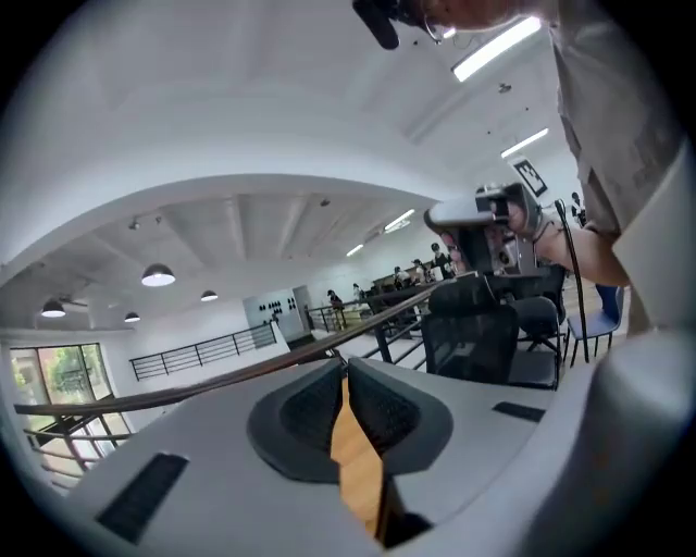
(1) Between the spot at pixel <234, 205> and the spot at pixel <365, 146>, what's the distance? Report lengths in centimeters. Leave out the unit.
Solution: 279.4
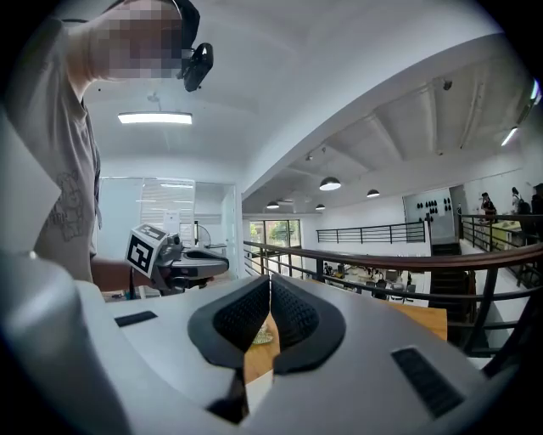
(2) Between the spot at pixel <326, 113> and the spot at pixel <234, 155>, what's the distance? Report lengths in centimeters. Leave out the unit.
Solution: 249.1
